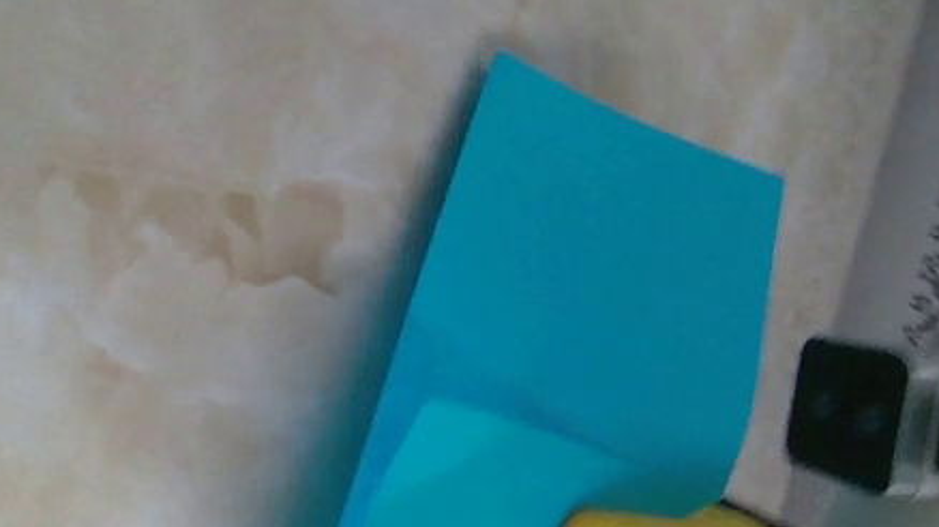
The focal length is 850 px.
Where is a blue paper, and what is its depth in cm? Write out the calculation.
Pixel: (575, 369)
Edges: (381, 400), (703, 504)
Size in pixels = sqrt((703 - 381)^2 + (504 - 400)^2) = 338 px
Actual size ≈ 9.2 cm
Depth = focal length * actual size / size in pixels = 850 * 9.2 / 338 = 23.1 cm
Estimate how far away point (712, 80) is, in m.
0.376
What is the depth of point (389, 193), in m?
0.229
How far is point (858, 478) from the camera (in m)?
0.234
